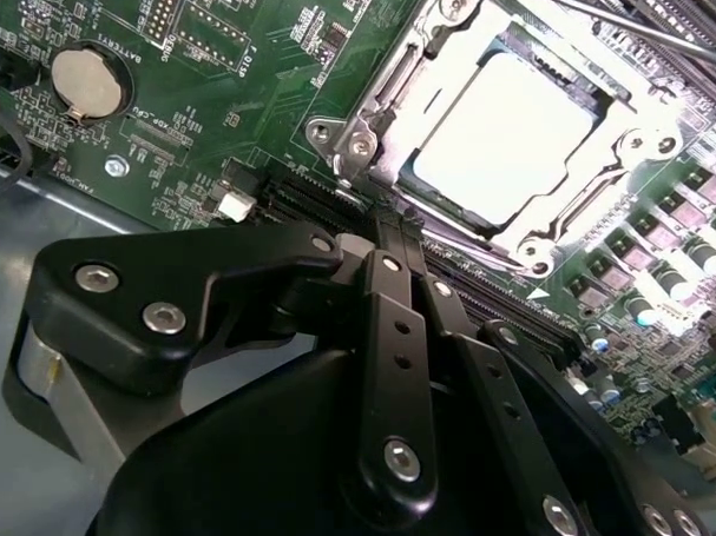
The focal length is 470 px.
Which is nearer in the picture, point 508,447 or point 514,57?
point 508,447

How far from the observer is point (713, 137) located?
14.6 cm

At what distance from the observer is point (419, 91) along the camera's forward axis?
0.134 metres

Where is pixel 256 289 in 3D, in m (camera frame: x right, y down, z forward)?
(-0.021, 0.004, 0.099)

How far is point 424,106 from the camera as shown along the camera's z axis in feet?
0.445

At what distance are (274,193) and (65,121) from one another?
0.071 meters

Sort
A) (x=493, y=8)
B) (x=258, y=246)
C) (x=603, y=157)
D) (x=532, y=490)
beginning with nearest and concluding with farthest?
(x=532, y=490) → (x=258, y=246) → (x=493, y=8) → (x=603, y=157)

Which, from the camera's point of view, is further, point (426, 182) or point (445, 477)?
point (426, 182)

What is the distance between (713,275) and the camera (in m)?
0.175

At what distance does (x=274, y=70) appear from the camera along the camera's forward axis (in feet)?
0.449

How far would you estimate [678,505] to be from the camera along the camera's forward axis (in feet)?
0.278

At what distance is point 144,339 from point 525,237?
0.131 m

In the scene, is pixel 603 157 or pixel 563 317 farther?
pixel 563 317

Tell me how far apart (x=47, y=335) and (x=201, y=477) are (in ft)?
0.112

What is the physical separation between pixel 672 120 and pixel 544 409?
10.3 cm

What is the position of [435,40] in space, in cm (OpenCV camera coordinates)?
(2.1, -6.2, 12.7)

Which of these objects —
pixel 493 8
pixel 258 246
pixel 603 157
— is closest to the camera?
pixel 258 246

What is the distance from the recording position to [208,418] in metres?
0.064

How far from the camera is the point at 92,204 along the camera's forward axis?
16.0 centimetres

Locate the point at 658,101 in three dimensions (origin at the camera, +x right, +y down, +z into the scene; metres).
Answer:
(0.090, -0.050, 0.139)

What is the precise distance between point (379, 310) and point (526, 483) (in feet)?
0.131

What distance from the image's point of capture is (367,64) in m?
0.136
